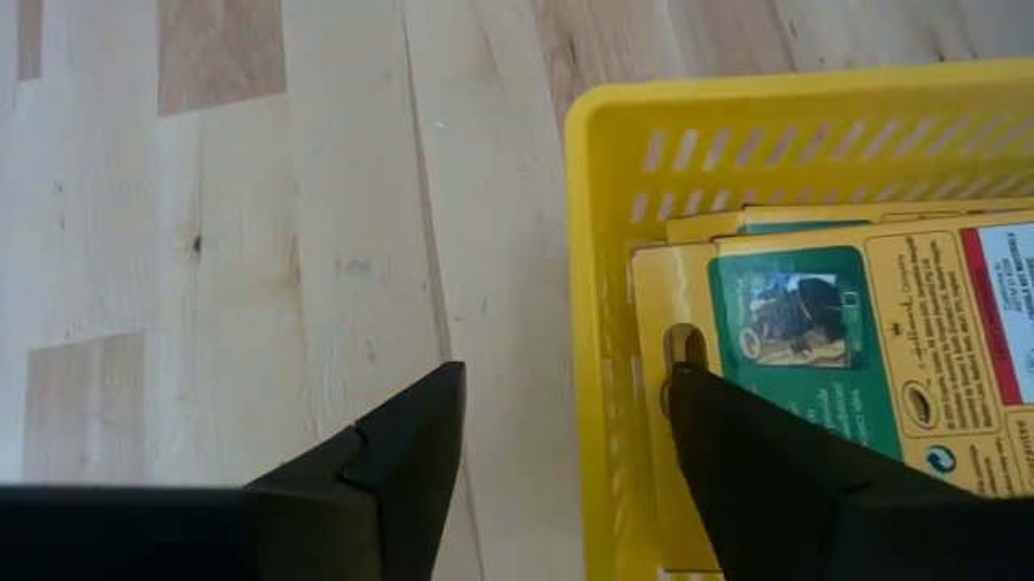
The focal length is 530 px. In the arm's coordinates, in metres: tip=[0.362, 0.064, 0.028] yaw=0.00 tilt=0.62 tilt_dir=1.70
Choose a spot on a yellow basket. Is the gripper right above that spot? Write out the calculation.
Yellow basket: pixel (601, 291)
Where the gripper would land: (567, 380)
Gap right in the picture ≈ 0.007 m
Gap up in the picture ≈ 0.016 m
Picture right, in the arm's axes = (cos(yaw), sin(yaw)) = (cos(0.00), sin(0.00)) = (1.000, 0.000)
Picture up, in the arm's axes = (-sin(yaw), cos(yaw)) = (0.000, 1.000)
Move = gap right × picture right + gap up × picture up = 0.007 × (1.000, 0.000) + 0.016 × (0.000, 1.000) = (0.007, 0.016) m
Target = tip + move = (0.362, 0.064) + (0.007, 0.016) = (0.369, 0.080) m
Distance to move = √(0.007² + 0.016²) = 0.017 m
Lined up (within 0.02 m)? 0.017 < 0.02, so yes
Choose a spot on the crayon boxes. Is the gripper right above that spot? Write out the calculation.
Crayon boxes: pixel (840, 338)
Where the gripper would land: (567, 380)
Gap right in the picture ≈ 0.059 m
Gap up in the picture ≈ 0.009 m
Picture right, in the arm's axes = (cos(yaw), sin(yaw)) = (cos(0.00), sin(0.00)) = (1.000, 0.000)
Picture up, in the arm's axes = (-sin(yaw), cos(yaw)) = (0.000, 1.000)
Move = gap right × picture right + gap up × picture up = 0.059 × (1.000, 0.000) + 0.009 × (0.000, 1.000) = (0.059, 0.009) m
Target = tip + move = (0.362, 0.064) + (0.059, 0.009) = (0.421, 0.073) m
Distance to move = √(0.059² + 0.009²) = 0.060 m
Lined up (within 0.02 m)? 0.060 ≥ 0.02, so no
